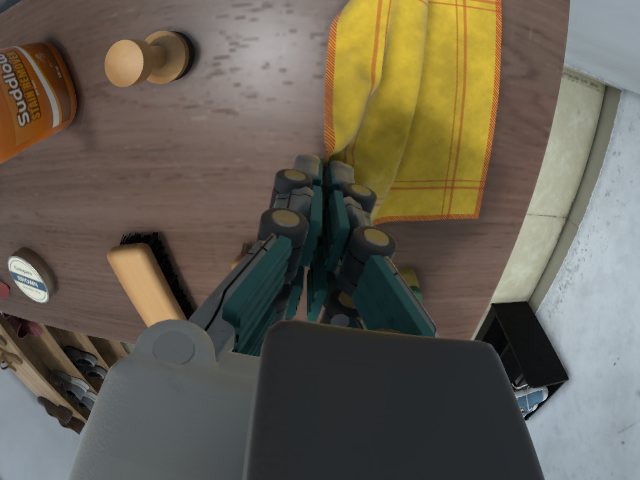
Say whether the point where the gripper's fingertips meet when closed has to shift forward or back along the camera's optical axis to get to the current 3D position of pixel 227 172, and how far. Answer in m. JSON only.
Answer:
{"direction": "forward", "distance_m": 0.078}

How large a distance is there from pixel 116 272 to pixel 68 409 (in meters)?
1.657

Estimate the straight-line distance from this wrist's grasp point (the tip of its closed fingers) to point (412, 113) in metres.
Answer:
0.090

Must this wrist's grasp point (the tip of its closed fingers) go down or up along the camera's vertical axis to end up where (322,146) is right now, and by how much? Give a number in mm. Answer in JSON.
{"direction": "up", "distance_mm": 55}

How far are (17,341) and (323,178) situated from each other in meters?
1.906

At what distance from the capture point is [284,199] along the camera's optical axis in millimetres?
115

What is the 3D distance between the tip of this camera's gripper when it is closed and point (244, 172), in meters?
0.102

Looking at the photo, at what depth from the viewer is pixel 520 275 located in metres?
1.351

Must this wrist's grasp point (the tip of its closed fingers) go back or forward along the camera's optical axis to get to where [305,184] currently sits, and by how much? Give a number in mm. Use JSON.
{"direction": "back", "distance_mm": 30}

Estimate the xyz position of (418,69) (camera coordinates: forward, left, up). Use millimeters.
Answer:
(163, -58, 101)

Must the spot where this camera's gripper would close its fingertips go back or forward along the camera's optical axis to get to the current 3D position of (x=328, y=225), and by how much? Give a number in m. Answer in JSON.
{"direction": "back", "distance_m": 0.033}

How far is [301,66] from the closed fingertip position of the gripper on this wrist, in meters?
0.108

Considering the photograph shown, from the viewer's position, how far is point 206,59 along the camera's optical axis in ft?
0.590

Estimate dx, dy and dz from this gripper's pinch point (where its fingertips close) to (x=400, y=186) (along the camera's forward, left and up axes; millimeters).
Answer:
(81, -63, 29)

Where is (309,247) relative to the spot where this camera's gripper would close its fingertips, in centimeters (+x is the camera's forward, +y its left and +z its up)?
(-4.4, 0.1, -1.3)

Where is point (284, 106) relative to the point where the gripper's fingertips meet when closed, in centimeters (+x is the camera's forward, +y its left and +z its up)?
(5.0, 2.1, 7.9)

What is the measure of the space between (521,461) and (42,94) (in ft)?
0.917

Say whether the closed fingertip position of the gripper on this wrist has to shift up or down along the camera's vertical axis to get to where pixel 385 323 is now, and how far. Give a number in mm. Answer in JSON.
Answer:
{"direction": "down", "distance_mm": 33}

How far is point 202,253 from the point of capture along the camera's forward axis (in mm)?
270

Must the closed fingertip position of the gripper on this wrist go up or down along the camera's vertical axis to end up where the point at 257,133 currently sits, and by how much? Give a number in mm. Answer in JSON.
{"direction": "up", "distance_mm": 64}
